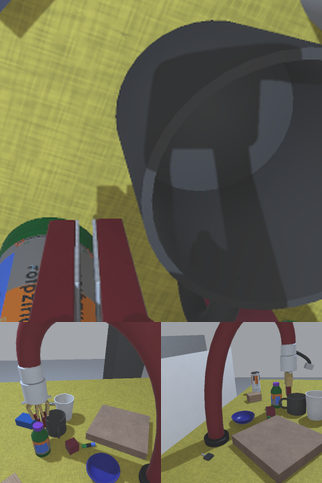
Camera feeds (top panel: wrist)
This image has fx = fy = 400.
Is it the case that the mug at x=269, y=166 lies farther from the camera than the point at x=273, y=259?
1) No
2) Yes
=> 2
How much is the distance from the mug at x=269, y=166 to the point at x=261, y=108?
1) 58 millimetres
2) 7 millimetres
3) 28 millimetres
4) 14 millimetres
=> 3
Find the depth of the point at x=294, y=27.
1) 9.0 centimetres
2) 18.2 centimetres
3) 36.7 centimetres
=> 2
